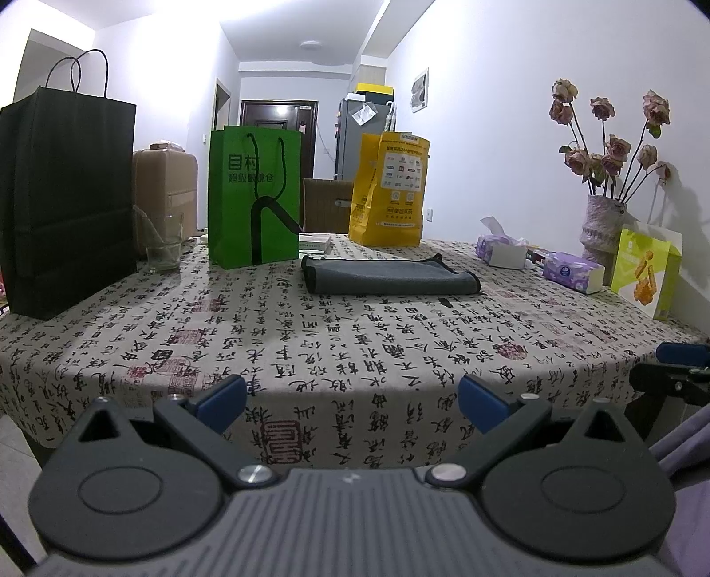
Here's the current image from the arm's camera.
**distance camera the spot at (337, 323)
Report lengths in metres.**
about 0.397 m

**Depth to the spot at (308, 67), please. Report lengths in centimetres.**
about 392.5 cm

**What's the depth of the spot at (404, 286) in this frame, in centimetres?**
about 50.9 cm

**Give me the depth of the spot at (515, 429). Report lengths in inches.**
about 2.8 in

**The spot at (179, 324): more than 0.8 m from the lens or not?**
no

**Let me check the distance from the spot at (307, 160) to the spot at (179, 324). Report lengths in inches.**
about 177.8 in

